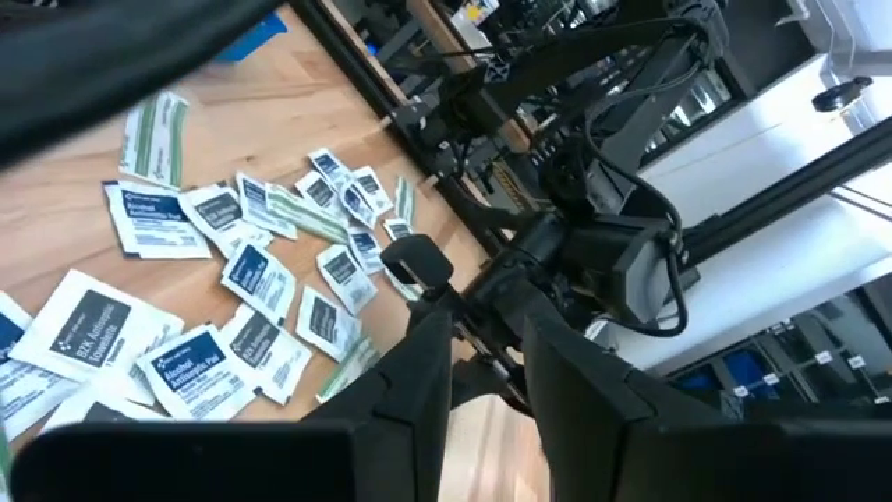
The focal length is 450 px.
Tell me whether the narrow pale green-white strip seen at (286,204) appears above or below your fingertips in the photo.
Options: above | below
above

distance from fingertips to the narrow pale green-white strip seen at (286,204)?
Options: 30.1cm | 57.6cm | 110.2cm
30.1cm

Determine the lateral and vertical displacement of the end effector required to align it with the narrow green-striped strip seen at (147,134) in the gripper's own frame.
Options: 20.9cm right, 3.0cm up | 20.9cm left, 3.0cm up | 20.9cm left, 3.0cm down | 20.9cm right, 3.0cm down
20.9cm left, 3.0cm up

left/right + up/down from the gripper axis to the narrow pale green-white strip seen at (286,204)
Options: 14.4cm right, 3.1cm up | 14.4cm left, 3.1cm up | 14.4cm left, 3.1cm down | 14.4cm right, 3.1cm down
14.4cm left, 3.1cm down

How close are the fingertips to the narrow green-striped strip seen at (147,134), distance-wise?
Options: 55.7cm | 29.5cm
29.5cm

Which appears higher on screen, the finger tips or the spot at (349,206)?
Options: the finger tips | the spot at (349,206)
the spot at (349,206)

